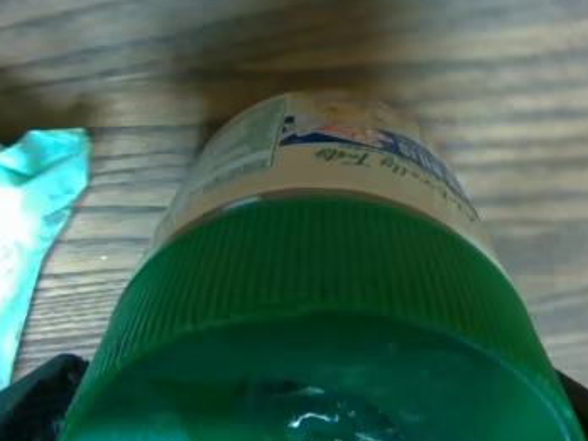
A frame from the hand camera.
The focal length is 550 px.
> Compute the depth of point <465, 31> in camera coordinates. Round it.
12 cm
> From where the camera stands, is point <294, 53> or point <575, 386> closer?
point <575, 386>
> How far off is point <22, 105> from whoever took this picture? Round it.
13 cm
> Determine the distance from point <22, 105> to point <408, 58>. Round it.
9 cm
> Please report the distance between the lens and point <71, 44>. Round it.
13 cm
